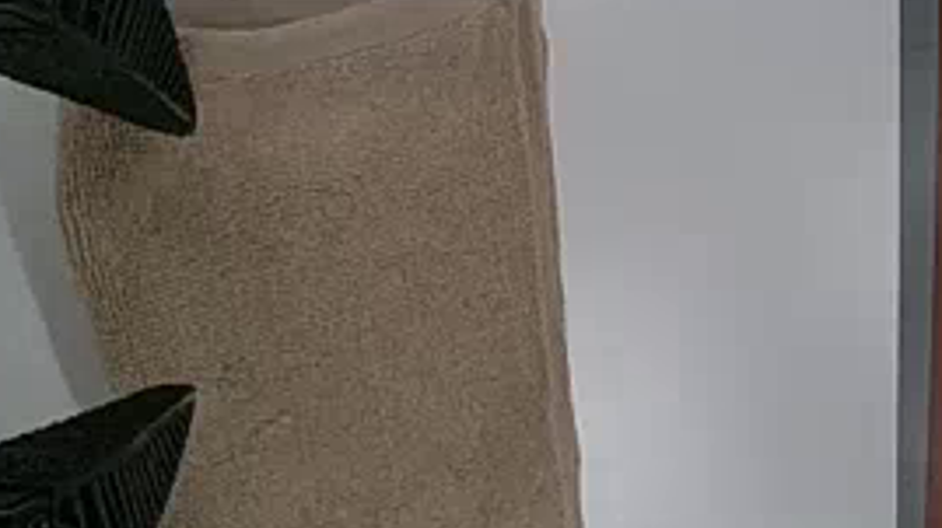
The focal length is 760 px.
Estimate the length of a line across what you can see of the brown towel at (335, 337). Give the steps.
Actual size ~ 16.5 cm
Opposite edges: (107, 356), (561, 320)
Apparent size = sqrt((561 - 107)**2 + (356 - 320)**2) = 455 px
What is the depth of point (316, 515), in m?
0.266
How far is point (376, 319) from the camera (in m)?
0.265
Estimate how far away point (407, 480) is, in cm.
28.2
